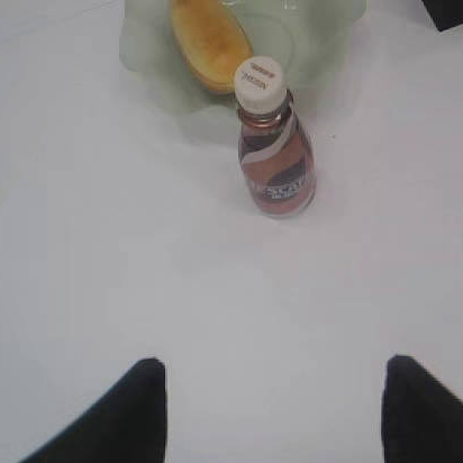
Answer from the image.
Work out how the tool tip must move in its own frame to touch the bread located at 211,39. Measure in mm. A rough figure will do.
50 left, 71 up, 406 forward
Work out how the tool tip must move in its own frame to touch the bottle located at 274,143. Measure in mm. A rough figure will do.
3 right, 6 up, 277 forward
